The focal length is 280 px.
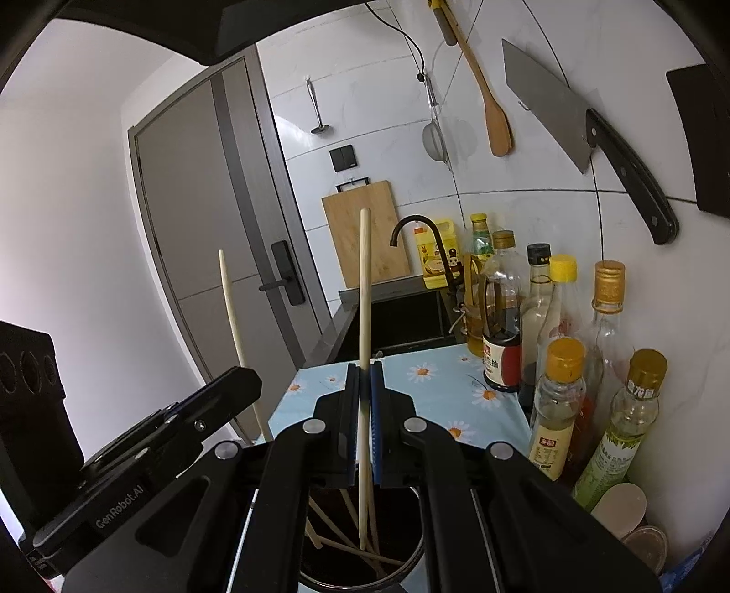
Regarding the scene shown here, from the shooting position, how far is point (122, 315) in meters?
1.032

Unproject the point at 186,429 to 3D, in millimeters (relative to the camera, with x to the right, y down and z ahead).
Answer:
(-72, 52, 90)

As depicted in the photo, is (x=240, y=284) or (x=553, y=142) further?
(x=240, y=284)

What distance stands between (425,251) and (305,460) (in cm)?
95.2

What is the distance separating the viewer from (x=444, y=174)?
90.4cm

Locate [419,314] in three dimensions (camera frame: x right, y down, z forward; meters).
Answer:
(0.207, 0.043, 1.007)

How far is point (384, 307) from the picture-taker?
1018 millimetres

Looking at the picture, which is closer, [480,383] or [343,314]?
[480,383]

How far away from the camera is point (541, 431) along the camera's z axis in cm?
19.9

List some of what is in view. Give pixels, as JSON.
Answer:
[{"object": "holder", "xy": [402, 566]}]

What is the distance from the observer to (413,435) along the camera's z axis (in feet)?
0.245

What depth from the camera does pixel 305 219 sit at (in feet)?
3.430

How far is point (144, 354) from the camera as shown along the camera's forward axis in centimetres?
112.8

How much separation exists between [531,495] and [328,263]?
1.080 m

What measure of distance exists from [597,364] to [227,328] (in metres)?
1.447

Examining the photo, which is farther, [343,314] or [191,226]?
[191,226]

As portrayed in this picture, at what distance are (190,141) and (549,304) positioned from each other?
147.7 cm

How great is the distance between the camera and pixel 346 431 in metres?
0.080
